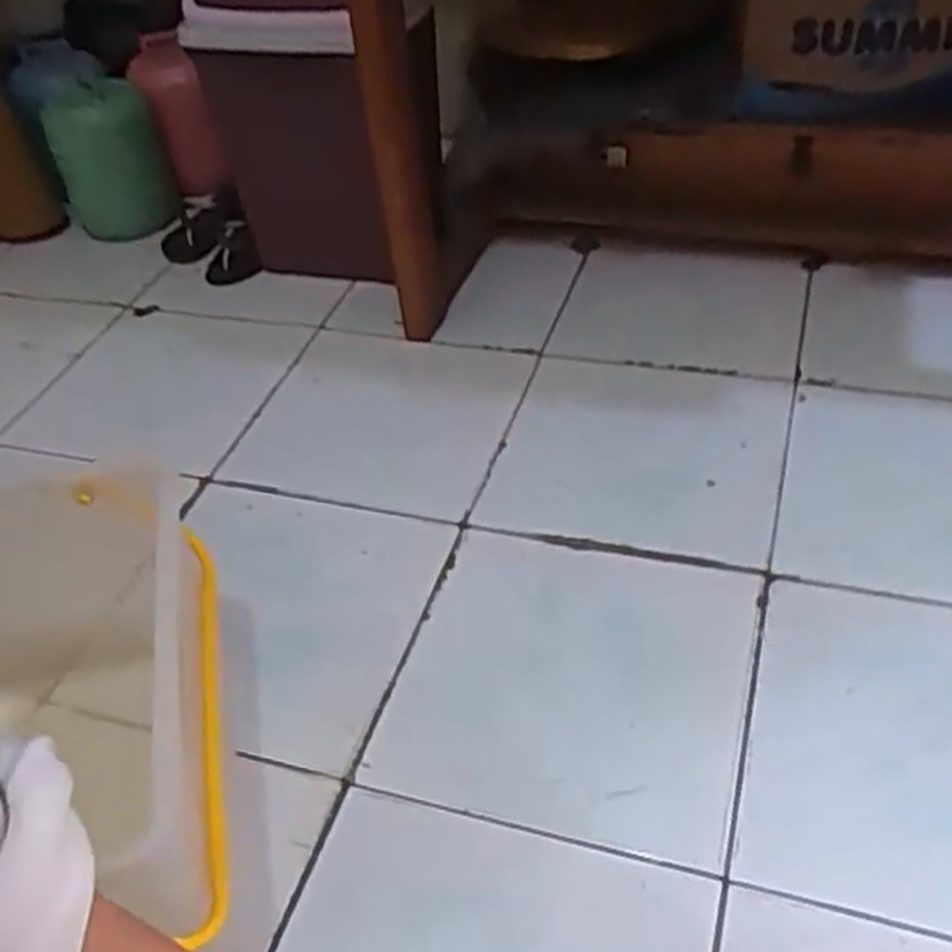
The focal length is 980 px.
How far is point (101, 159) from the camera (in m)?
1.309
